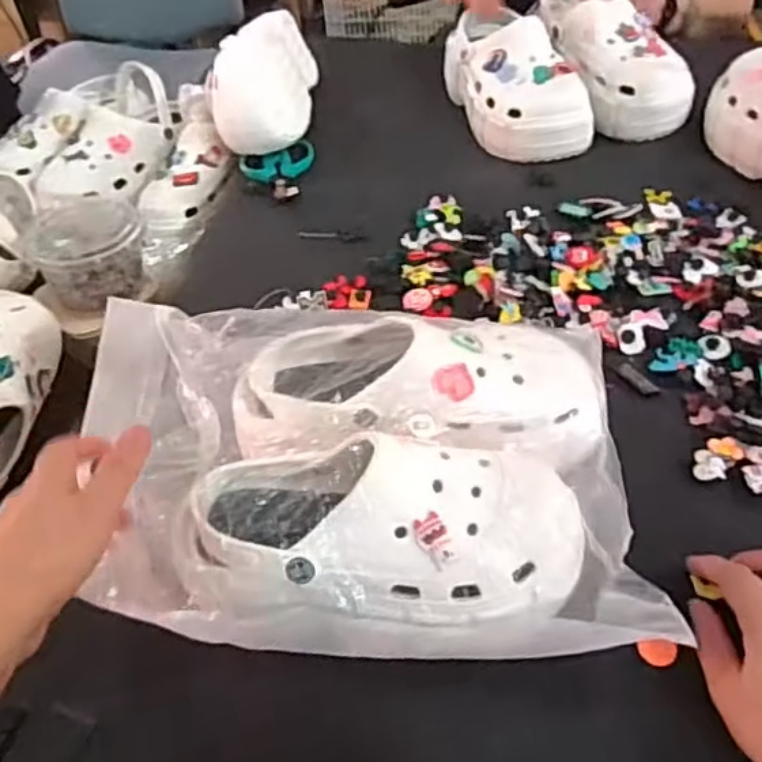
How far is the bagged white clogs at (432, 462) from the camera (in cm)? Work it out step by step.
Edge pixels: (82, 593), (690, 628)
True span ≈ 38.0 cm
Span in the image = √((690 − 82)² + (628 − 593)²) = 609 px
Focal length ≈ 790 px
Depth = focal length × true span ÷ span in the image = 790 × 38.0 ÷ 609 = 49.3 cm
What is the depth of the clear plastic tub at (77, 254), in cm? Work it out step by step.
Edge pixels: (25, 254), (143, 255)
True span ≈ 11.9 cm
Span in the image = √((143 − 25)² + (255 − 254)²) = 118 px
Depth = focal length × true span ÷ span in the image = 790 × 11.9 ÷ 118 = 79.7 cm
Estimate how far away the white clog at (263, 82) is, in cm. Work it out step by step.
Edge pixels: (266, 12), (265, 154)
True span ≈ 16.7 cm
Span in the image = √((266 − 265)² + (154 − 12)²) = 142 px
Depth = focal length × true span ÷ span in the image = 790 × 16.7 ÷ 142 = 92.9 cm
